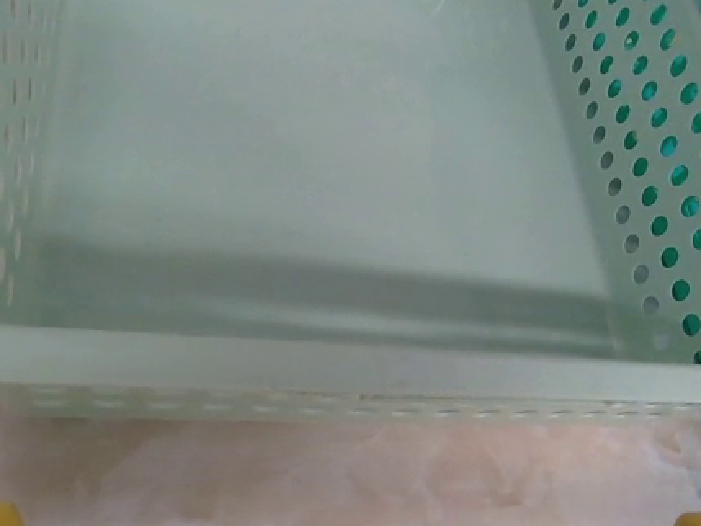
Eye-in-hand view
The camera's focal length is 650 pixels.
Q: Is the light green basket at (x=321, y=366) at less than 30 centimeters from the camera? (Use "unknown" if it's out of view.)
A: yep
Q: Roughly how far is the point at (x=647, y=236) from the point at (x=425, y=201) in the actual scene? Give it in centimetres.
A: 9.4
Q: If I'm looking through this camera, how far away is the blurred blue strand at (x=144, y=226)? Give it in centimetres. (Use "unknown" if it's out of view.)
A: unknown
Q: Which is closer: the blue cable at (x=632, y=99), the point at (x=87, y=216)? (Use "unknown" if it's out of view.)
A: unknown
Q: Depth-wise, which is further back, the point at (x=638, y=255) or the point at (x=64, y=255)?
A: point at (x=638, y=255)
